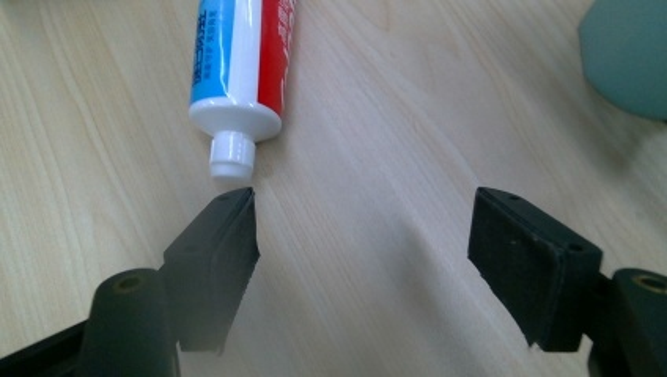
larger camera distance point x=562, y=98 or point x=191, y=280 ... Point x=562, y=98
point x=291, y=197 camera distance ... 6.1in
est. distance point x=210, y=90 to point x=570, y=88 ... 6.4in
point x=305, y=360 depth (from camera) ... 5.5in
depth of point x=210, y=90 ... 5.3in
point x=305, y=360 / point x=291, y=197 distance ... 2.7in
